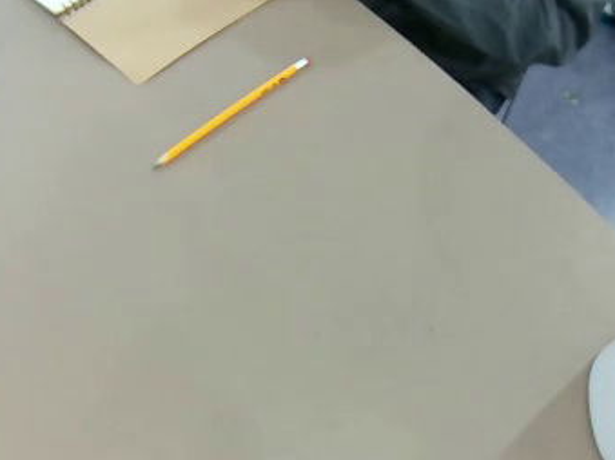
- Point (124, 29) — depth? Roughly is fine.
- 63 cm
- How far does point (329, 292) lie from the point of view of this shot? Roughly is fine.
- 51 cm
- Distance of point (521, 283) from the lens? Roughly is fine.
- 52 cm
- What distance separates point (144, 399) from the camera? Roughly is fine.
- 46 cm
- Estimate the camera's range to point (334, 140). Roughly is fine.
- 58 cm
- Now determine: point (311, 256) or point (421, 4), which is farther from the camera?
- point (421, 4)
